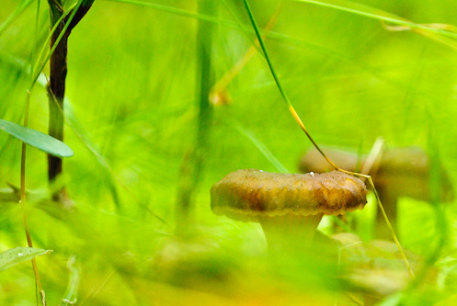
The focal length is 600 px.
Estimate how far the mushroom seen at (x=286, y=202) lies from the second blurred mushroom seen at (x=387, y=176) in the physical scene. Roughly 78 millimetres.
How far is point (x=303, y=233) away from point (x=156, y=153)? Roughly 91 millimetres.
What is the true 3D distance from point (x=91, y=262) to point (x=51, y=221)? Roughly 27 millimetres.
